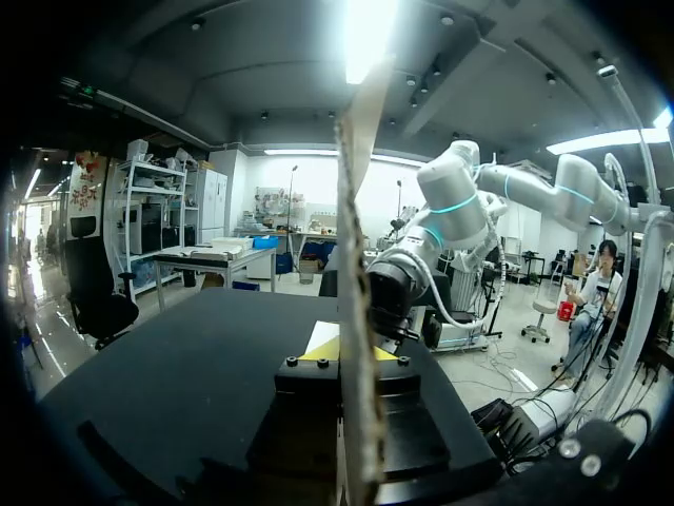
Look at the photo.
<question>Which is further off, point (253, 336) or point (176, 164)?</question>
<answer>When point (253, 336) and point (176, 164) are compared by camera distance, the farther is point (176, 164).</answer>
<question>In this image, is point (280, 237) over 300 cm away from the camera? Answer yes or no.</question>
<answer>yes</answer>
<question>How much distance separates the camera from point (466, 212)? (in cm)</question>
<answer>Point (466, 212) lies at roughly 36 cm from the camera.</answer>
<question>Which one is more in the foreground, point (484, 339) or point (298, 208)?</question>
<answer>Of point (298, 208) and point (484, 339), the one nearer the lens is point (484, 339).</answer>
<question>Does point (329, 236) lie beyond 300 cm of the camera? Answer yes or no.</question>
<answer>yes</answer>
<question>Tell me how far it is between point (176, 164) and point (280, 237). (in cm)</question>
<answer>The Euclidean distance from point (176, 164) to point (280, 237) measures 254 cm.</answer>
